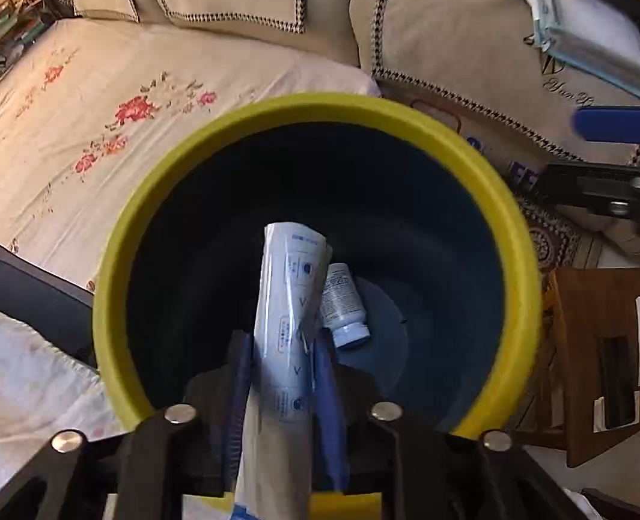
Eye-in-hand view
The picture puts point (x=499, y=0) at a depth of 540 mm.
Relative to the camera, point (x=570, y=250) sits at a depth of 797 mm.
The estimated depth of point (x=226, y=217) from the camera is 293 mm.
